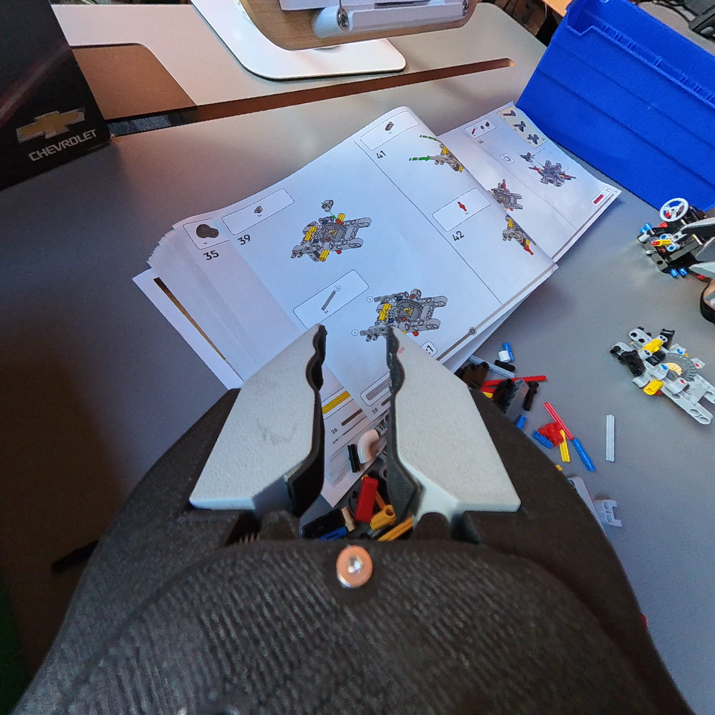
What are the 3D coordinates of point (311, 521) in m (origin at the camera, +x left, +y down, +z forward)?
(0.025, 0.091, 0.166)

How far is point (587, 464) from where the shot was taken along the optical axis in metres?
0.222

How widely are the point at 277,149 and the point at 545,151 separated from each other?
0.352 metres

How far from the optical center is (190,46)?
30.2 cm

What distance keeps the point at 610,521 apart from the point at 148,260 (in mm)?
359

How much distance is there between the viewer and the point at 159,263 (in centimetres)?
20.1

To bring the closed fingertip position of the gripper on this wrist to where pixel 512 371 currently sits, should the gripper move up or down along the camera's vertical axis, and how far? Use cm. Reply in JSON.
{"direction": "down", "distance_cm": 2.7}

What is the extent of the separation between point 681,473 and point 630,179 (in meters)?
0.390

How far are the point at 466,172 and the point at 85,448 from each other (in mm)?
328

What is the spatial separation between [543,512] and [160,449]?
176mm

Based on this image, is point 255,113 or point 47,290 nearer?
point 47,290

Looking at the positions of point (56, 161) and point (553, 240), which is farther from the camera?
point (553, 240)

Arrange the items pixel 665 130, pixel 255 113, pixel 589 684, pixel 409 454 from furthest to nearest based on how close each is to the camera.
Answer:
pixel 665 130 > pixel 255 113 > pixel 409 454 > pixel 589 684

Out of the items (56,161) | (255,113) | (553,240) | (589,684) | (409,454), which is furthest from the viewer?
(553,240)

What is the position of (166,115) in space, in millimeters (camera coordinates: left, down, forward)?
(165, -209, 260)

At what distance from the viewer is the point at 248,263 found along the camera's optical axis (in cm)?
21.7

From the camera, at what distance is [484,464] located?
0.071 metres

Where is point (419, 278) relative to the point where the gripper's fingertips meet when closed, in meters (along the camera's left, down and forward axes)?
(-0.046, -0.043, 0.069)

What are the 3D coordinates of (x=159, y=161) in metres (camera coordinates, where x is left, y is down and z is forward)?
(0.155, -0.154, 0.235)

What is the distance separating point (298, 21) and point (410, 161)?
13.9 cm

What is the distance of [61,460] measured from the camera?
0.489ft

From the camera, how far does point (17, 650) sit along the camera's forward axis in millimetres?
120

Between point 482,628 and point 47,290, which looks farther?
point 47,290

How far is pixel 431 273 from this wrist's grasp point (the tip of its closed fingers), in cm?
10.2

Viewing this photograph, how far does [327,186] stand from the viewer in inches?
9.41

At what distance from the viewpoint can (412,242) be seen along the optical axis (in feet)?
0.750

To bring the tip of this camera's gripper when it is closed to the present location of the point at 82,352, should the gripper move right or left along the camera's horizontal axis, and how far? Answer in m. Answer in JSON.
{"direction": "left", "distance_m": 0.155}
